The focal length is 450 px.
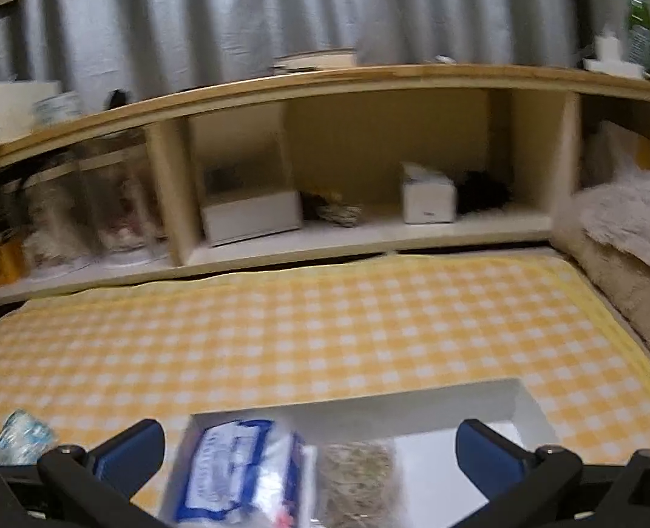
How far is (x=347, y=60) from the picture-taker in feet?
2.39

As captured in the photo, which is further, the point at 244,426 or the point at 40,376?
the point at 40,376

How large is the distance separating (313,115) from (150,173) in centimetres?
34.3

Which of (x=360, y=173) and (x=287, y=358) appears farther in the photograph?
(x=360, y=173)

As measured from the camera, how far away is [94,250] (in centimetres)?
82.8

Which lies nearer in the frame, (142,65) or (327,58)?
(327,58)

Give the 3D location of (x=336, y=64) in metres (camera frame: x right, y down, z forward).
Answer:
(0.021, -0.344, 0.723)

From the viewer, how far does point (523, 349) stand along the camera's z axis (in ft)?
1.61

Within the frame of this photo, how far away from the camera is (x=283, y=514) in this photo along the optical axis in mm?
299

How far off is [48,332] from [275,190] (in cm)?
47.2

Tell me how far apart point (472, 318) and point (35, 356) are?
0.62 metres

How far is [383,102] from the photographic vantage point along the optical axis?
2.894 feet

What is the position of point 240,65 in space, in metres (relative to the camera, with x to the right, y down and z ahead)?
(-0.179, -0.434, 0.900)

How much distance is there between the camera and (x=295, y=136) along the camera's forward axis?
893 millimetres

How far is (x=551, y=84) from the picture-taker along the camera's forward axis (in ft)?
2.09

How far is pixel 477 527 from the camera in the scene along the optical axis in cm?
5.8

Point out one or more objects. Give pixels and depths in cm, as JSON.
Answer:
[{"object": "blue-printed pack", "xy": [230, 473], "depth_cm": 32.4}, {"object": "greenish sachet", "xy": [359, 488], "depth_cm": 32.2}, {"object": "white box", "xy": [517, 397], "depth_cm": 38.7}]

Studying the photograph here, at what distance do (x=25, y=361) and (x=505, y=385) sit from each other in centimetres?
62.9
